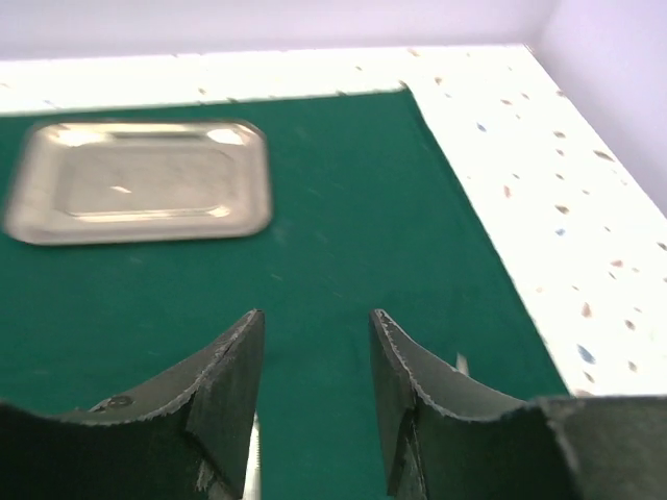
Is the camera closer to point <126, 30> than to point <393, 405>?
no
Is point <129, 298> at less than 80 cm from the camera?
yes
Point <31, 72> vs point <565, 70>, which is nearer the lens?
point <31, 72>
Point <0, 230> is how far from the camera? [cm] Digits only.
38.0
How far are point <565, 70> and point <119, 347> from each other? [cm] Digits only.
77.3
